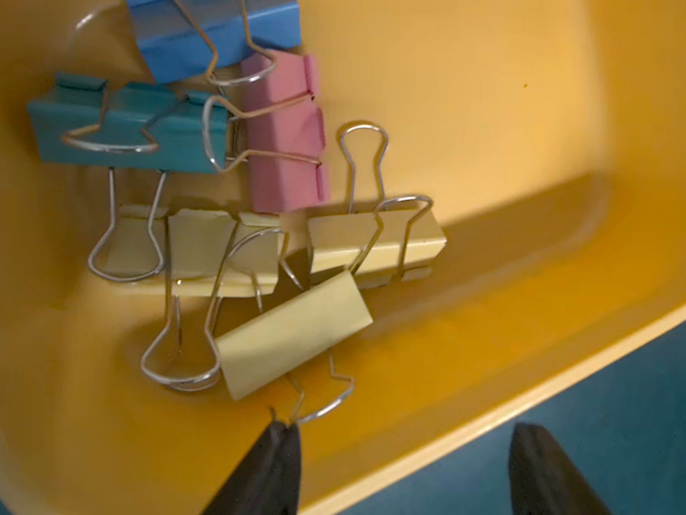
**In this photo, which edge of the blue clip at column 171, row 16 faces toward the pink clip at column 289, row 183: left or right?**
Right

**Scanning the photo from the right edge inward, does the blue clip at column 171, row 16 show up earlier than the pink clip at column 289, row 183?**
No

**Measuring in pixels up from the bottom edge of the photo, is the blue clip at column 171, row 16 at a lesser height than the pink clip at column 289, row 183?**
No

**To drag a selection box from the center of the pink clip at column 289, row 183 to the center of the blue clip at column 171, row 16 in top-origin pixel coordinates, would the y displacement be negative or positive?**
Negative

